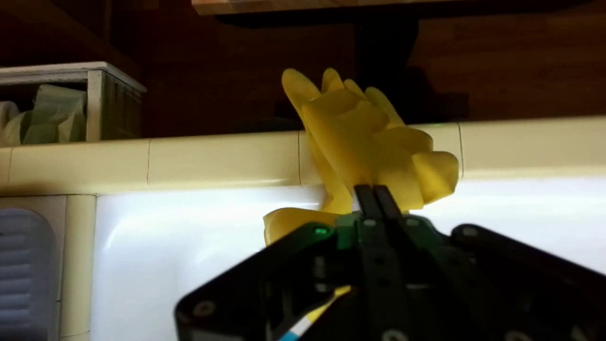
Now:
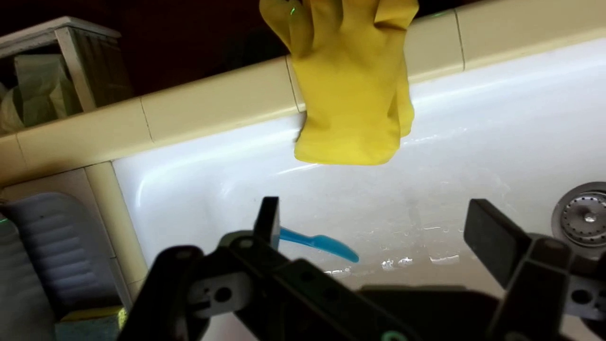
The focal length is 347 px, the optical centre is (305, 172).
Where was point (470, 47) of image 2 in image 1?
[469, 159]
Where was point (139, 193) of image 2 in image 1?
[112, 236]
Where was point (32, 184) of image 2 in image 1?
[5, 201]
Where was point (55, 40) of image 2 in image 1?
[84, 79]
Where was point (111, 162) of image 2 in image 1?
[97, 196]
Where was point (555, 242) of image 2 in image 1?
on the gripper
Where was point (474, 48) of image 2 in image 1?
[472, 160]
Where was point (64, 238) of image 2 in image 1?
[14, 264]
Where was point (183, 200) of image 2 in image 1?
[155, 256]
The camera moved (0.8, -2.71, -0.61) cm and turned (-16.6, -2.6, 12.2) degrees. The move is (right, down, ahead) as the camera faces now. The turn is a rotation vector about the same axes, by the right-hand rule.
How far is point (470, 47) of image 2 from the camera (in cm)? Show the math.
Match in image 1: (469, 159)
Lens distortion: small
Corrected for the turn = (469, 159) rotated by (16.6, 2.6, -12.2) degrees = (483, 13)
Shift in y = 13 - 47 = -34 px
Pixels from centre = 13 - 172 = -159 px
Depth = (focal length * move down - pixels from centre * move ahead) / shift = (347 * (-2.71) - (-159) * (-0.61)) / (-34) = (-940.37 - 96.99) / (-34) = -1037.36 / (-34) = 30.5 cm
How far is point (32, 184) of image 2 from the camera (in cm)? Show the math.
Match in image 1: (5, 201)
Lens distortion: small
Corrected for the turn = (5, 201) rotated by (16.6, 2.6, -12.2) degrees = (35, 160)
Shift in y = 160 - 184 = -24 px
Pixels from centre = 160 - 172 = -12 px
Depth = (focal length * move down - pixels from centre * move ahead) / shift = (347 * (-2.71) - (-12) * (-0.61)) / (-24) = (-940.37 - 7.32) / (-24) = -947.69 / (-24) = 39.5 cm
